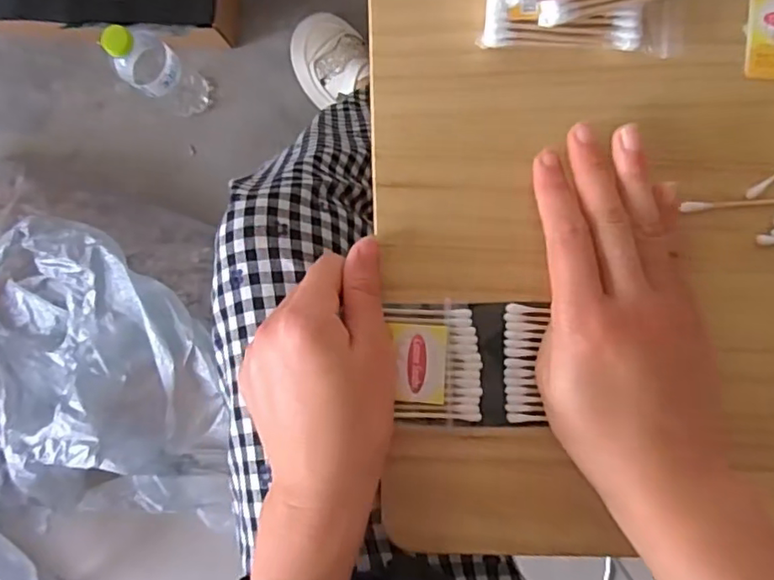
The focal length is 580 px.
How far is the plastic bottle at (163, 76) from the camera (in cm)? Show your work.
Edge pixels: (102, 30), (209, 107)
Actual size ≈ 16.2 cm
Size in the image = √((209 - 102)² + (107 - 30)²) = 132 px
Depth = focal length · actual size / size in the image = 580 · 16.2 / 132 = 71.2 cm
